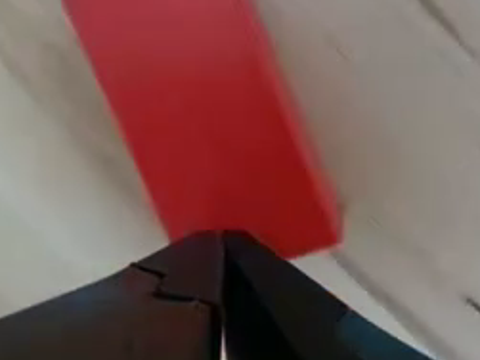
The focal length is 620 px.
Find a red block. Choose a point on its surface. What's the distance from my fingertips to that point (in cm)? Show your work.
Where the fingertips would meet: at (216, 260), depth ≈ 11.0 cm
Red block: at (163, 14), depth ≈ 10.9 cm
Forward = object depth - fingertip depth = 10.9 - 11.0 = -0.1 cm
Right of the fingertips ≈ -0.9 cm
Down from the fingertips ≈ -4.3 cm
Straight-line distance = √(forward² + right² + down²) = √((-0.1)² + (-0.9)² + (-4.3)²) = 4.4 cm
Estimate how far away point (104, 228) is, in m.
0.139
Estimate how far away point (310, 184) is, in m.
0.108
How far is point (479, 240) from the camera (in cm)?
11.6
